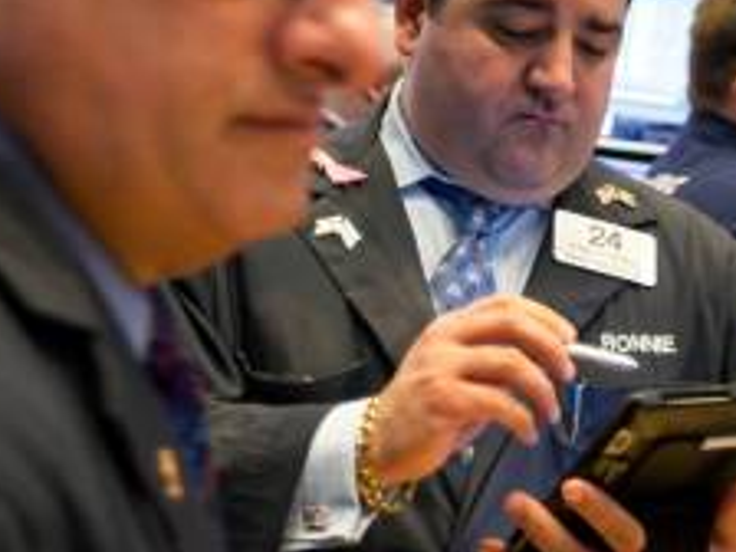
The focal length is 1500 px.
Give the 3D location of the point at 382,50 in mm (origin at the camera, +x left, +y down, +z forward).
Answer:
(-10, -141, 948)

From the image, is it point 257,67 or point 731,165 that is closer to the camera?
point 257,67

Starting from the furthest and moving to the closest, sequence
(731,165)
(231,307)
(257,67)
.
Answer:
(731,165) → (231,307) → (257,67)

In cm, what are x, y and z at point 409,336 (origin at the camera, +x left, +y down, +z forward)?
(-5, 7, 169)

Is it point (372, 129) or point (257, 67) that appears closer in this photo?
point (257, 67)

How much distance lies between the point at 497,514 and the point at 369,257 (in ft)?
1.07

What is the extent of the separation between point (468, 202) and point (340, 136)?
0.64ft

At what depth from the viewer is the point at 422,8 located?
1.93 m

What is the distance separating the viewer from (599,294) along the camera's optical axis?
1.79 metres

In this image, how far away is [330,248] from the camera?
173 cm

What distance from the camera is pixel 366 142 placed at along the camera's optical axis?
190 cm

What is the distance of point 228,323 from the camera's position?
1.69m

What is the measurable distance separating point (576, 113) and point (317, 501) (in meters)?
0.61

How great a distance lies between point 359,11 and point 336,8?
22 millimetres

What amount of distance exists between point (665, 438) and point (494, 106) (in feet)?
1.87

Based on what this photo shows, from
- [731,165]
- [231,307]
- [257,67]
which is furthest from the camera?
[731,165]

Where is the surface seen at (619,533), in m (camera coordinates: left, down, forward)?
(-0.24, 0.25, 1.42)

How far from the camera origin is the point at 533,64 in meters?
1.80

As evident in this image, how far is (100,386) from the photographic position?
0.79 m

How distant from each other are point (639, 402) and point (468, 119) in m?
0.60

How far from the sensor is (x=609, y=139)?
5357 millimetres

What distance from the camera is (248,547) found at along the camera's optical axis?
1.52 meters
